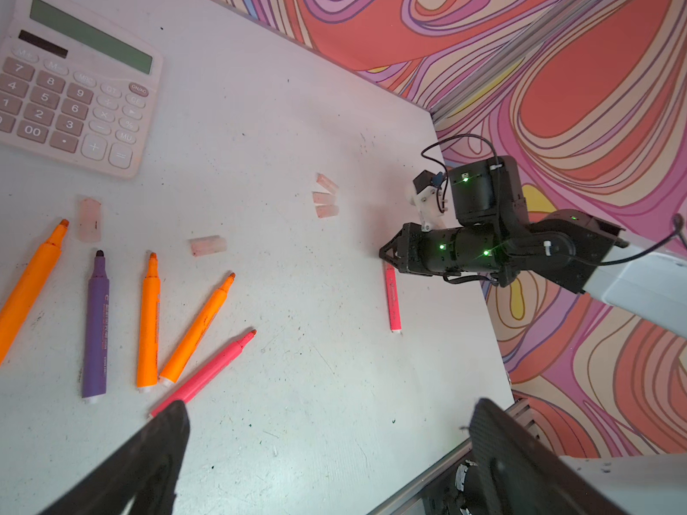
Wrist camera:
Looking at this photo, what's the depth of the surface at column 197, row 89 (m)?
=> 0.378 metres.
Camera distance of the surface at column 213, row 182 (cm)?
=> 35.5 centimetres.
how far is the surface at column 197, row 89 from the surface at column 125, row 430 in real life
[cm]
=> 37.6 centimetres.
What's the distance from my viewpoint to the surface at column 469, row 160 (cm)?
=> 80.0 centimetres.
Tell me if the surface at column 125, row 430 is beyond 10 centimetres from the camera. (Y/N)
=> Y.
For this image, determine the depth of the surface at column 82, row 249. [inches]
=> 10.0 inches.
